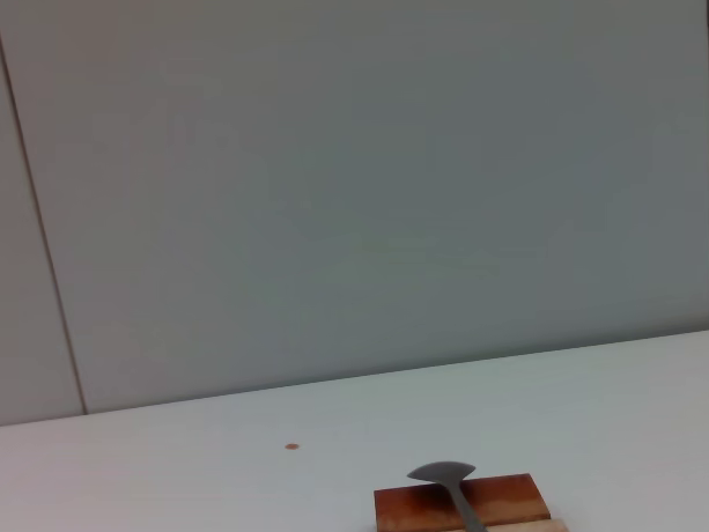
**quick check: the orange-red block located at (508,501) or the spot at (218,375) closer to cam?**
orange-red block located at (508,501)

**Does the spot at (606,456) or the spot at (628,124) sit farther from the camera?**
spot at (628,124)

**camera to the spot at (124,466) distance pls
Give it in mm. No need to be exact. Number only.**
367

**How much distance separates the camera from the spot at (235,382)? Give it in mm. No need to be exact. Number only.**
448

**please estimate depth for the spot at (553,303)
Give it in mm. No need to be exact. Number only.**
448

